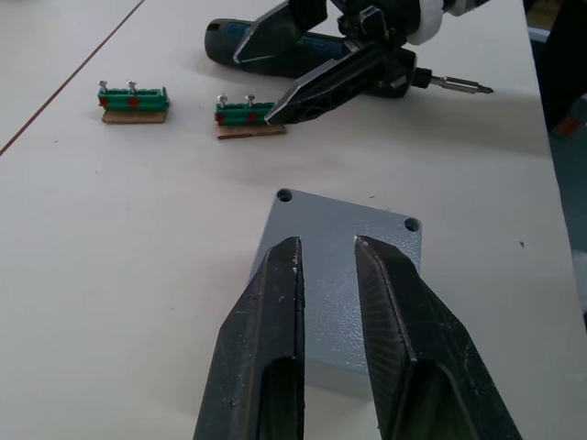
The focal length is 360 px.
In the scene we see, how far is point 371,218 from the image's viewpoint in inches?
6.73

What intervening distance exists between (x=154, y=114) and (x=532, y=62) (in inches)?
14.16

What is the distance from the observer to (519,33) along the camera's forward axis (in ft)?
1.267

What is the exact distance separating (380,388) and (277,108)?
18.5cm

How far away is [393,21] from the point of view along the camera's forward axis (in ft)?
0.691

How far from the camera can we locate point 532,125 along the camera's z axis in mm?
302

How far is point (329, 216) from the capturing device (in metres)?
0.171

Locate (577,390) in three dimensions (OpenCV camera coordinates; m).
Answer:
(0.149, 0.090, 0.187)

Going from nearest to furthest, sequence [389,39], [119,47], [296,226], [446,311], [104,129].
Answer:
[446,311] → [296,226] → [389,39] → [104,129] → [119,47]

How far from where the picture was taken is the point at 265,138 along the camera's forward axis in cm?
27.1

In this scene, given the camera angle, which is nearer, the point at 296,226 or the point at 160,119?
the point at 296,226

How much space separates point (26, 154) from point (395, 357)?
0.931ft

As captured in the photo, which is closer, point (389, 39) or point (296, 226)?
point (296, 226)

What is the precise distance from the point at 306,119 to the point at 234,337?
187mm

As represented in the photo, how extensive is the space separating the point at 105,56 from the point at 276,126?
17.5cm

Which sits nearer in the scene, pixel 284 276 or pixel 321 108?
pixel 284 276

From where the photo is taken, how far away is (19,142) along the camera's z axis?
251mm

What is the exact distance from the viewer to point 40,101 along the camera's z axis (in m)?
0.276

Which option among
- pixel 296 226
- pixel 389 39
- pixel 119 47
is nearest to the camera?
pixel 296 226

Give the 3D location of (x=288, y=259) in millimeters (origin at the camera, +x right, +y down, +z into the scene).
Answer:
(-1, 9, 79)

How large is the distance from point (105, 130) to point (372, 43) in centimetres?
19.6

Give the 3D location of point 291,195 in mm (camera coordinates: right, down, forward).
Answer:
(-1, -12, 176)

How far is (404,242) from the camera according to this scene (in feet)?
0.539
